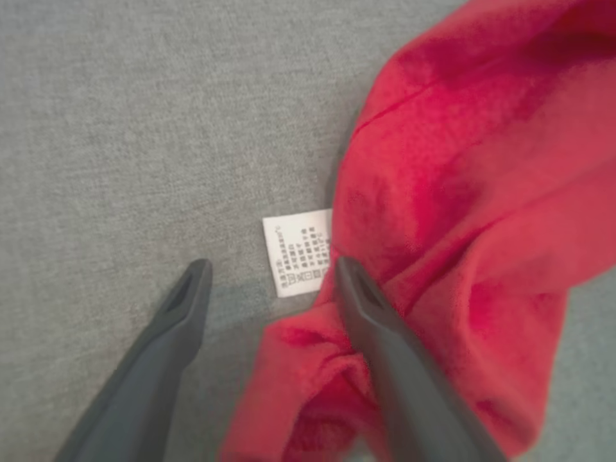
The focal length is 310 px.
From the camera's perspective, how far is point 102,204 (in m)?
0.087

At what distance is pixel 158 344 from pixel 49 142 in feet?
0.234

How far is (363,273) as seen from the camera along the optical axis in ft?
0.312

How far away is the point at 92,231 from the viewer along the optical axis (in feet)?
0.276

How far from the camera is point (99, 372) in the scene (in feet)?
0.248

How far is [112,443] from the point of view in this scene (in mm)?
48

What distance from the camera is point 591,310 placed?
141 millimetres

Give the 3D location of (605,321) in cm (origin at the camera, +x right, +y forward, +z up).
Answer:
(13.1, 14.3, -4.0)

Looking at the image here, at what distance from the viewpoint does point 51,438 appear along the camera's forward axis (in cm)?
6.8

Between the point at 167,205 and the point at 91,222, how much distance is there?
0.070ft

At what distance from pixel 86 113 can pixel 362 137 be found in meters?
0.090

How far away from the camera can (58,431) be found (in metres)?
0.069

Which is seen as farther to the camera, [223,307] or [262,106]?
[262,106]

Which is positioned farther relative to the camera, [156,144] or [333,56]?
[333,56]

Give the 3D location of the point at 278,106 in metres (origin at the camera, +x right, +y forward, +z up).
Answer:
(-0.011, 0.115, 0.045)

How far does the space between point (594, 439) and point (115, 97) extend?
0.733 ft

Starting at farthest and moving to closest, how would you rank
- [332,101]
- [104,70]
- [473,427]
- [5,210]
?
[332,101] → [104,70] → [5,210] → [473,427]
